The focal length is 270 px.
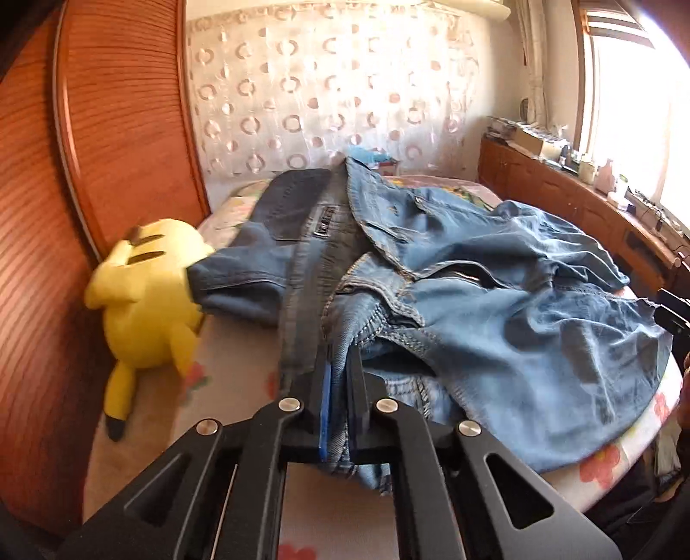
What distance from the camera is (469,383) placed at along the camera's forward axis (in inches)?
6.79

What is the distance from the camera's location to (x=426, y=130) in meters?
1.751

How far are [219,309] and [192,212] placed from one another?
1008 mm

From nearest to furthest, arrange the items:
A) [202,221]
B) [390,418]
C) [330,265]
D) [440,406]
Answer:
1. [390,418]
2. [440,406]
3. [330,265]
4. [202,221]

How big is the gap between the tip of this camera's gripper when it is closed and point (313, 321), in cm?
7.6

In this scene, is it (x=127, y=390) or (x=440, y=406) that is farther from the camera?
(x=127, y=390)

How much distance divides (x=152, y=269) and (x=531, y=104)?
2.525m

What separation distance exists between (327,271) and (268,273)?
2.11 inches

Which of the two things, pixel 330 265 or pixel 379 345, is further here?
pixel 330 265

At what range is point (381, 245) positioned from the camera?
0.831 ft

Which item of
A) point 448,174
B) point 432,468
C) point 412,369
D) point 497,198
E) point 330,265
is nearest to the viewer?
point 432,468

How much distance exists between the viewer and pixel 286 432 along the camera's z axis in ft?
0.226

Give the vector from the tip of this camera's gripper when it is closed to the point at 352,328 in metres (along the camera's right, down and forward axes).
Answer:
(0.008, -0.012, 0.019)

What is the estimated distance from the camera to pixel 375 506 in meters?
0.128

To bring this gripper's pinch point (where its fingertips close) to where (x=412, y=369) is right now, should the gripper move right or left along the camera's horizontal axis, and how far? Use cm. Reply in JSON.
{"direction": "right", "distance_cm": 5.3}

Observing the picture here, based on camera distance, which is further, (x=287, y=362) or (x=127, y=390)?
(x=127, y=390)

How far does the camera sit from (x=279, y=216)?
33.8cm

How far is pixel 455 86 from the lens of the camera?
1.487 meters

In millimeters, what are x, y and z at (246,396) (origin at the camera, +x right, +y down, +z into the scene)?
(-73, 85, 189)

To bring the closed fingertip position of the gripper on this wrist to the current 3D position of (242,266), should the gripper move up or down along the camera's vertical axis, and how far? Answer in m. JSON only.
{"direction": "up", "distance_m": 0.056}

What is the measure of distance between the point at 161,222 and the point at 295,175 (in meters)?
0.424

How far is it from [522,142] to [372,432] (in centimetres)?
216.4

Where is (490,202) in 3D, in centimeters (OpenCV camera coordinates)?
(79.7, -45.9, 119.0)

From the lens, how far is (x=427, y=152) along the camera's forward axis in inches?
73.62

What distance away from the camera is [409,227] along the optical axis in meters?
0.313

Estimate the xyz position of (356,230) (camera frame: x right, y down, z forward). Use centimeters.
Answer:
(1.9, -6.2, 27.7)

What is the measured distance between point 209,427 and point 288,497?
11.6 centimetres
